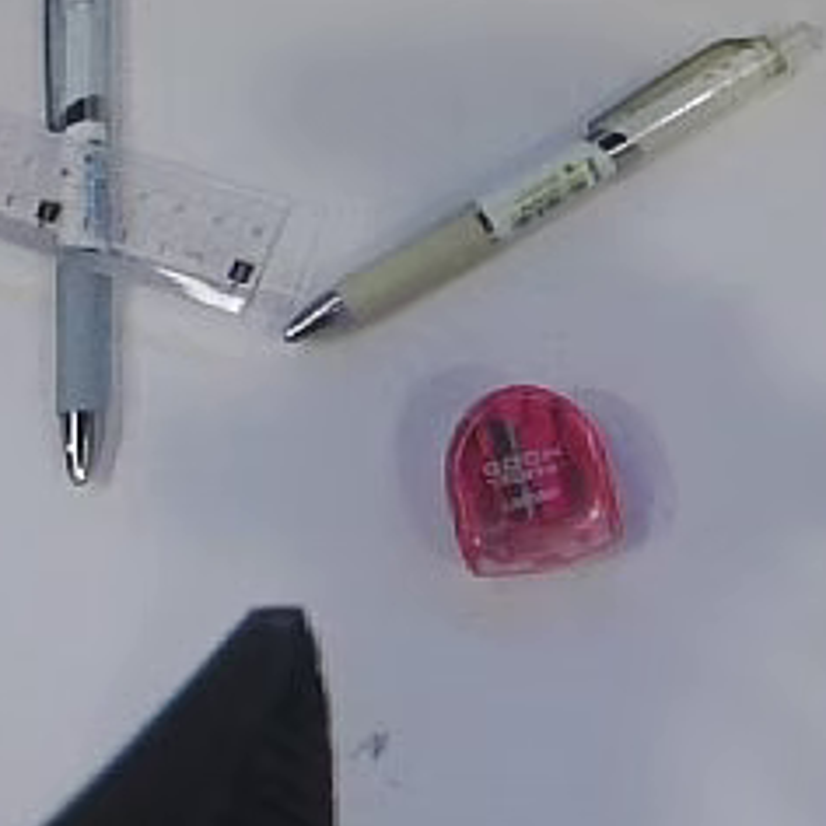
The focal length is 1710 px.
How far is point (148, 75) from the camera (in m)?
0.43
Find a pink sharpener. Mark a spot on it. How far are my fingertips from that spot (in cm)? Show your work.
Where the fingertips would meet: at (588, 650), depth ≈ 12.1 cm
Pink sharpener: at (530, 481), depth ≈ 37.8 cm
Ahead = object depth - fingertip depth = 37.8 - 12.1 = 25.7 cm
Right of the fingertips ≈ -1.5 cm
Down from the fingertips ≈ 1.7 cm
Total distance = sqrt(ahead^2 + right^2 + down^2) = sqrt(25.7^2 + (-1.5)^2 + 1.7^2) = 25.8 cm
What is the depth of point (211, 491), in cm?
40.0
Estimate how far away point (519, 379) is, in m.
0.41
